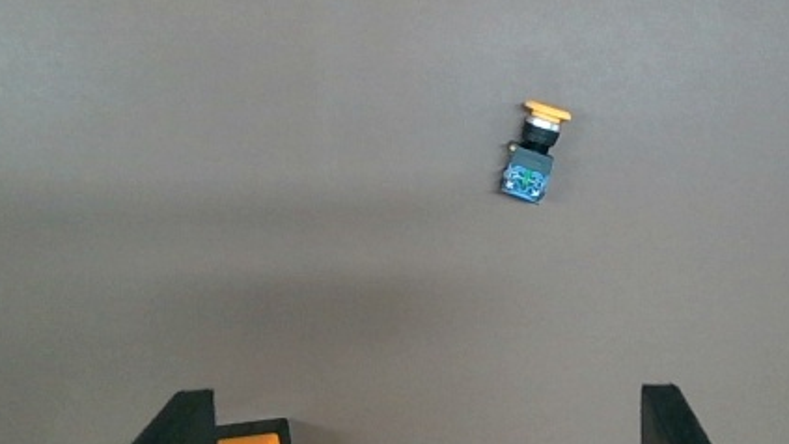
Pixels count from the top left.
- The distance from the gripper fingertips to the orange-capped button at (x=532, y=155) is what in cm?
- 41.7 cm
